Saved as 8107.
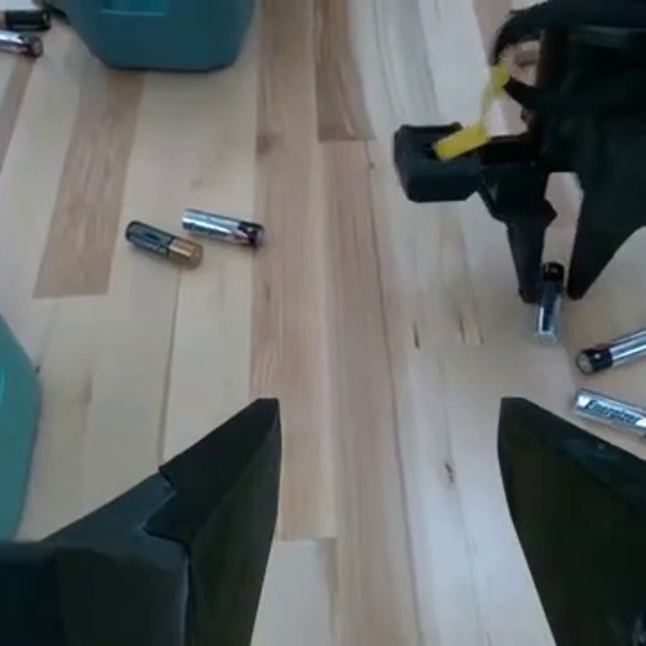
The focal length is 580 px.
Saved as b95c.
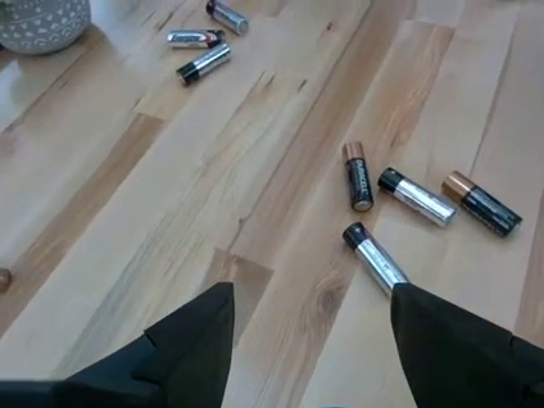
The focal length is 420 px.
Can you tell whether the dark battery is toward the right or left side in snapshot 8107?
left
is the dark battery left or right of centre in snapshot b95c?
right
